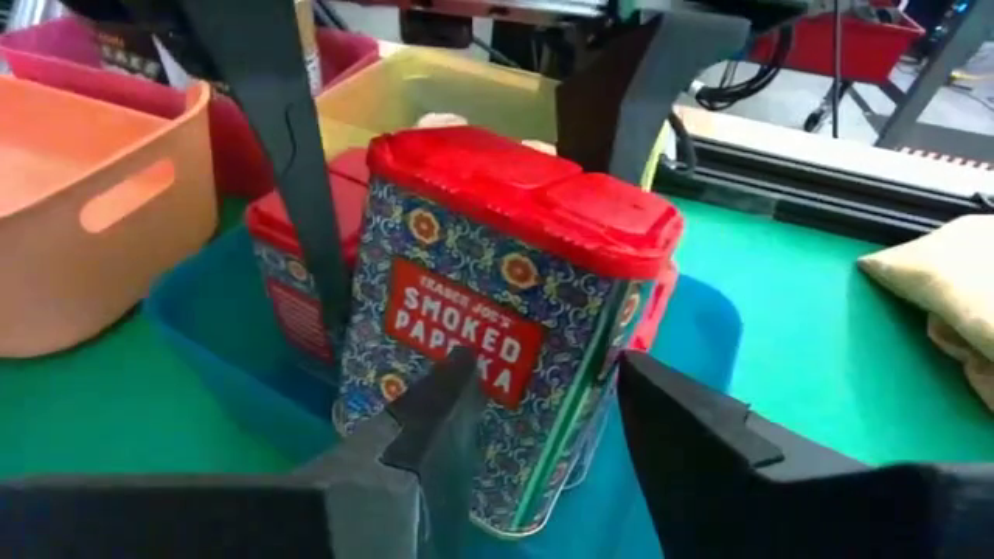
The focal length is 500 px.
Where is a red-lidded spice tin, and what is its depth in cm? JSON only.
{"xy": [516, 246], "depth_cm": 9.9}
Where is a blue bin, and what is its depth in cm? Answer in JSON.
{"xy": [208, 309], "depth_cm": 18.9}
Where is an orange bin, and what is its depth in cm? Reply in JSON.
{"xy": [109, 207], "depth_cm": 20.7}
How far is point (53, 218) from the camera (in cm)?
17.7
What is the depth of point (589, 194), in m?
0.106
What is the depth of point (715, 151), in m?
0.397
